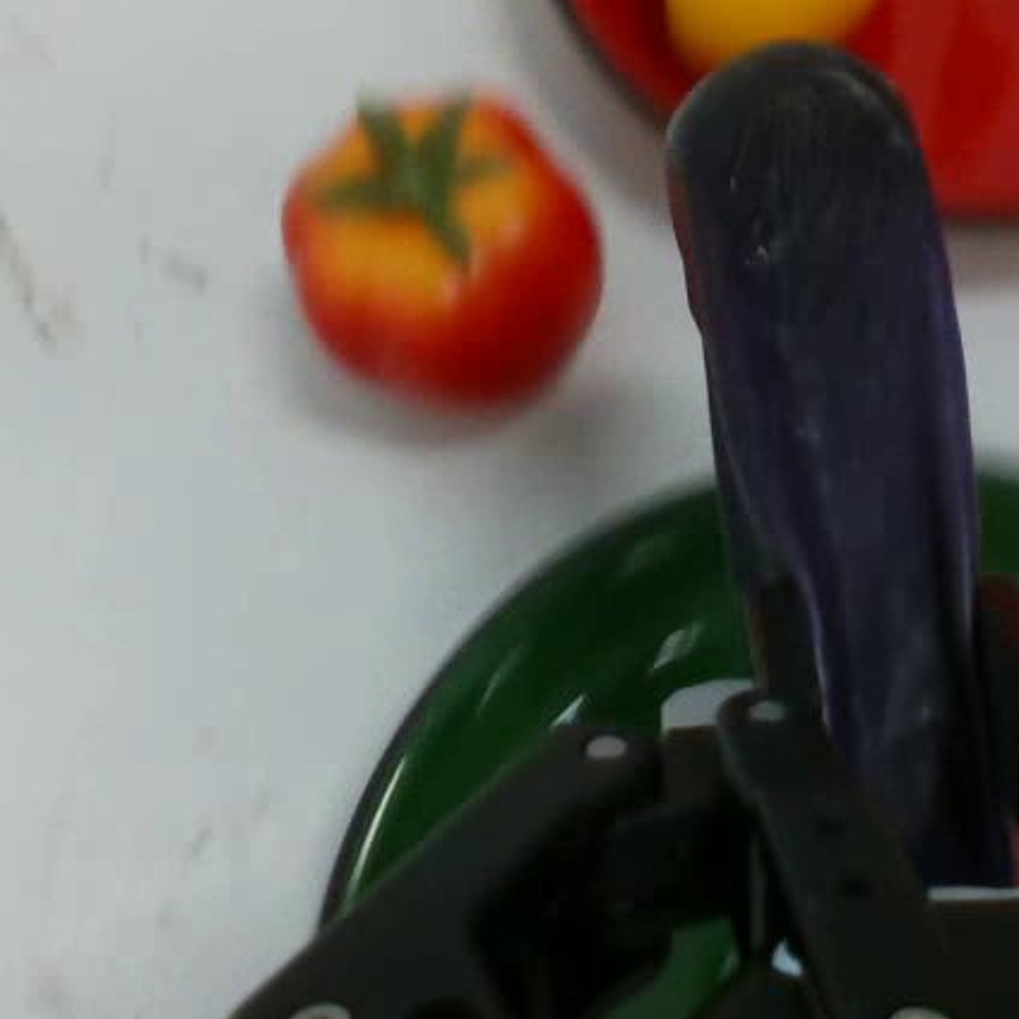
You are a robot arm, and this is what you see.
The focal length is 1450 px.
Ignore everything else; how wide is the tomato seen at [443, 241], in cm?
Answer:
The tomato seen at [443, 241]: about 6.5 centimetres.
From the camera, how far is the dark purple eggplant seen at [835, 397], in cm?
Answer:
The dark purple eggplant seen at [835, 397] sits about 18.4 centimetres away.
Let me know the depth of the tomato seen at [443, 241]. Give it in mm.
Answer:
That's 294 millimetres.
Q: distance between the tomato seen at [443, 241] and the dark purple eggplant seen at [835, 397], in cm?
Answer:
Straight line: 13.4 centimetres.
